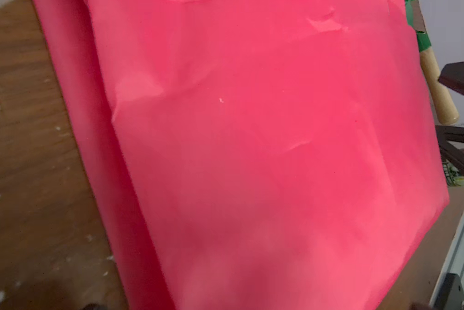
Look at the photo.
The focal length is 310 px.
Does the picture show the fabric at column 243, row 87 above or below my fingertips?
above
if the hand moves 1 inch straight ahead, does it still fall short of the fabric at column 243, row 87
yes
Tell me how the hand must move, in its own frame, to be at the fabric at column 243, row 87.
0.4 centimeters to the left, 4.4 centimeters up, 6.0 centimeters forward
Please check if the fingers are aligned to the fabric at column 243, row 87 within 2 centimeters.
no
